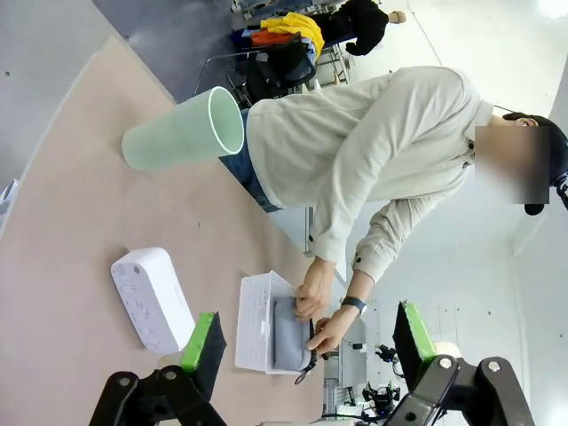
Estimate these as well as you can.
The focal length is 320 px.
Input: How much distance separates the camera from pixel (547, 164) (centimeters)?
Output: 59.0 cm or so.
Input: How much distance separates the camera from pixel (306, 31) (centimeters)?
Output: 212.3 cm or so.
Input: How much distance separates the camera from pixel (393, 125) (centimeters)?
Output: 63.2 cm or so.
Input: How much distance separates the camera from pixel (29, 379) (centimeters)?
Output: 22.6 cm or so.
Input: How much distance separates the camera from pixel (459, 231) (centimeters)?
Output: 300.4 cm or so.
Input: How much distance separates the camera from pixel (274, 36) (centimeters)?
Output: 217.3 cm or so.
